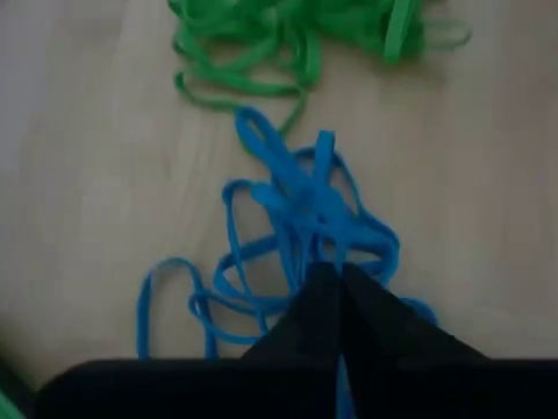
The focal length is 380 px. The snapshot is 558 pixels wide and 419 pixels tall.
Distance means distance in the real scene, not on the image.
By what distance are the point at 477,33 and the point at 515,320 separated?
136 millimetres

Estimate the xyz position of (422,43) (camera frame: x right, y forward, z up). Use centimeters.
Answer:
(6.7, 17.1, 7.8)

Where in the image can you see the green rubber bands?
[272,36]

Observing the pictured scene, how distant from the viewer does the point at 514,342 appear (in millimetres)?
143

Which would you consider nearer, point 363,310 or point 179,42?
point 363,310

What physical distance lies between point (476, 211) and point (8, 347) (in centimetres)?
22.1

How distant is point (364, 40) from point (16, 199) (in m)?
0.191

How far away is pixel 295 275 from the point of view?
15.8 centimetres

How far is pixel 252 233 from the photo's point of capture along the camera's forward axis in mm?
174

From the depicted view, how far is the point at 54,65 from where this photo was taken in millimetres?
217

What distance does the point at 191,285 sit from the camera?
17.3cm

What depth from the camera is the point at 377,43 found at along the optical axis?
0.174 m

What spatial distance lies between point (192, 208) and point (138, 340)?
63 mm

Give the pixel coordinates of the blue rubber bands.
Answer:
(284, 227)

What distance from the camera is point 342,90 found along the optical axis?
182mm

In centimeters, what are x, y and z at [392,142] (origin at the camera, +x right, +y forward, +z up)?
(5.3, 17.2, 3.1)

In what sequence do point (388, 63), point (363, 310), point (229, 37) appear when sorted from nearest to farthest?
point (363, 310) < point (388, 63) < point (229, 37)

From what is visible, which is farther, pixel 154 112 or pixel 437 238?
pixel 154 112

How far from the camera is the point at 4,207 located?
7.91 inches
